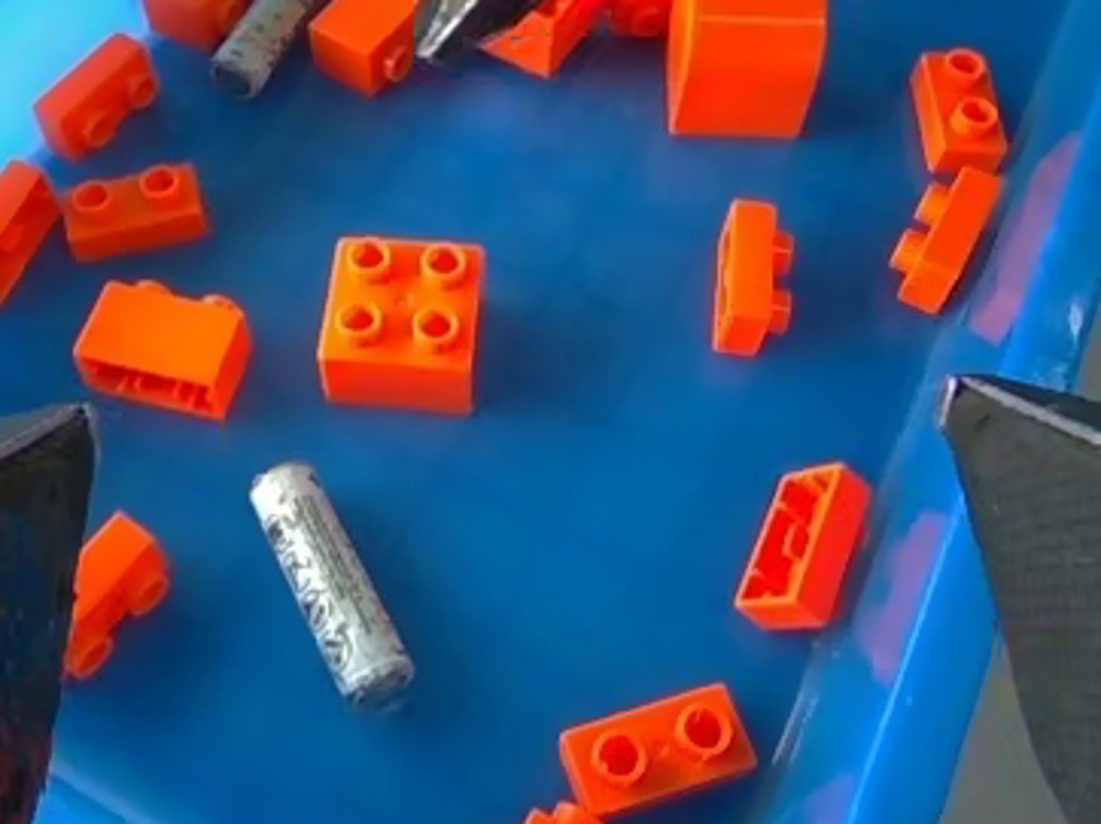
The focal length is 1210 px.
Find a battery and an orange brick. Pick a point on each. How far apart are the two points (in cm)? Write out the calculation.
Battery: at (363, 652), depth ~ 20.4 cm
Orange brick: at (402, 299), depth ~ 23.6 cm
Offset in the image plane ~ 6.2 cm
Depth offset = 23.6 - 20.4 = 3.2 cm
Distance = sqrt(offset in the image plane**2 + depth offset**2) = sqrt(6.2**2 + 3.2**2) = 7.0 cm
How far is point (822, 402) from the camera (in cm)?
23.8
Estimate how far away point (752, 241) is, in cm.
24.3
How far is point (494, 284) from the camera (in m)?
0.26
